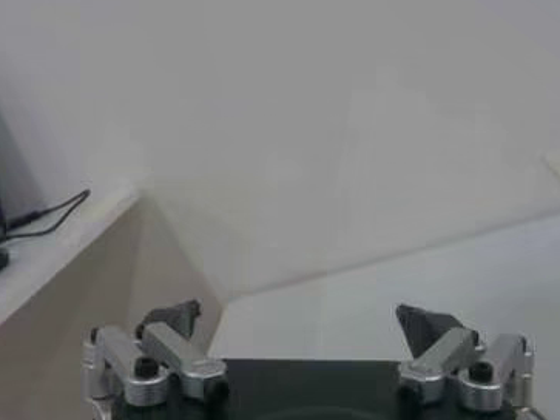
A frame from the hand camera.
point (417,210) camera depth = 67.6 centimeters
point (48,304) depth value = 79.6 centimeters
point (153,25) depth value = 63.9 centimeters
point (341,196) range from camera = 68.3 centimeters
point (472,71) distance to camera = 61.1 centimeters
point (443,116) depth = 63.3 centimeters
point (371,328) z-depth = 57.5 centimeters
